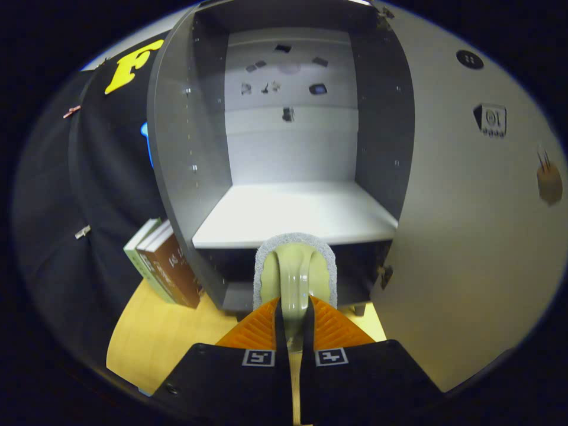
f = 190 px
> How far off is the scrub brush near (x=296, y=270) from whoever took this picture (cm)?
About 14.3 cm
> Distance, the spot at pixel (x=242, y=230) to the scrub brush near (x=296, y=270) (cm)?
About 18.7 cm
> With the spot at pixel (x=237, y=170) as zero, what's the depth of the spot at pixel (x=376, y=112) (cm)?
About -18.2 cm
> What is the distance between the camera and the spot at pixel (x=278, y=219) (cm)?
About 34.4 cm
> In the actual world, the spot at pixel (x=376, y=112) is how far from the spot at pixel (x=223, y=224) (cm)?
About 40.2 cm
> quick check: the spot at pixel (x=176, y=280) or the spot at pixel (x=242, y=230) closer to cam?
The spot at pixel (x=242, y=230)
